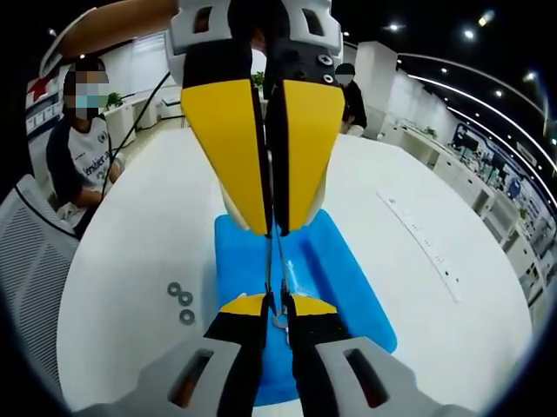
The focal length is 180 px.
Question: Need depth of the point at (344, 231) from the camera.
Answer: It's roughly 10.2 inches from the lens.

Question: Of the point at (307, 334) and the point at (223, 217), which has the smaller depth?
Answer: The point at (307, 334) is closer.

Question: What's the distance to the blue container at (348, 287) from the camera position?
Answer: It's 6.1 inches away.

